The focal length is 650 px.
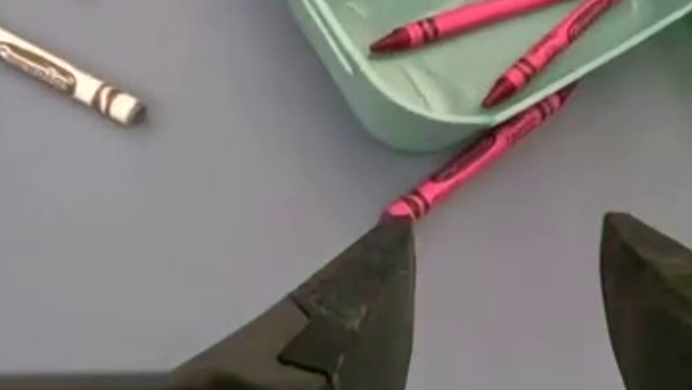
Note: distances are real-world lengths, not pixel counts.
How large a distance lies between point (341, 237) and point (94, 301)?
7.4cm

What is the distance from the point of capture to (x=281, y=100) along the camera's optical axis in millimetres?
226

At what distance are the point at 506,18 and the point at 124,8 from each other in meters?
0.136

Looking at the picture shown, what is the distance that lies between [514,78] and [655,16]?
70 millimetres

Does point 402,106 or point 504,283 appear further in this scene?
point 504,283

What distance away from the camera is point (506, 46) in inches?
9.32

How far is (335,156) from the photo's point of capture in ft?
0.732

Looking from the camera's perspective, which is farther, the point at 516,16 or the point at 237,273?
the point at 516,16

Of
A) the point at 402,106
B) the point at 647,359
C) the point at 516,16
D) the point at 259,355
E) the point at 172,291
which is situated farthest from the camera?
the point at 516,16

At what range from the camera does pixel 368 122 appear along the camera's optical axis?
0.210 m

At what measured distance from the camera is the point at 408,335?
0.096 meters

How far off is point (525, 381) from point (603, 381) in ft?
0.090

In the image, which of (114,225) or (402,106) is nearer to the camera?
(402,106)

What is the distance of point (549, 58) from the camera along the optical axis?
0.231 metres

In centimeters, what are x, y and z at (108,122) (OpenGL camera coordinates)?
(-7.4, 2.4, -21.9)

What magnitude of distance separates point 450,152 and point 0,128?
142 mm

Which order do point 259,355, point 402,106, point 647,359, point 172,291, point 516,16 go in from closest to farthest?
point 259,355 → point 647,359 → point 402,106 → point 172,291 → point 516,16

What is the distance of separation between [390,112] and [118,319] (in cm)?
10.1

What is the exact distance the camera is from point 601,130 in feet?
0.770

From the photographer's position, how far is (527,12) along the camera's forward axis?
238mm

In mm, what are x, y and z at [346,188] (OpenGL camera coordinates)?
(1, 3, -221)

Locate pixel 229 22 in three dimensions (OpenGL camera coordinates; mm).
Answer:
(-40, 60, -231)

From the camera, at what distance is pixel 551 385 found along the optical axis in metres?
0.211
